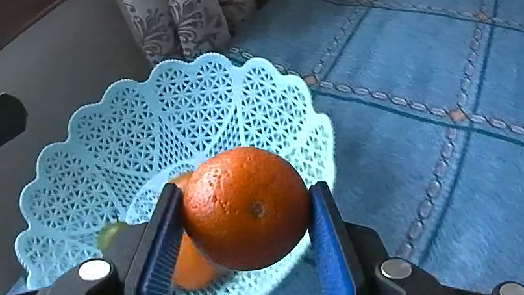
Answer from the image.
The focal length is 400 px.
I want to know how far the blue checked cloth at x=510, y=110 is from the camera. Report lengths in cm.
The blue checked cloth at x=510, y=110 sits about 24.8 cm away.
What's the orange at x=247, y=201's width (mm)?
About 36 mm across.
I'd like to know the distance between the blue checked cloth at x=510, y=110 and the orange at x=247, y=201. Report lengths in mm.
Roughly 239 mm.
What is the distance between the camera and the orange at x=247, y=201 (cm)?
Somewhere near 10.8 cm.
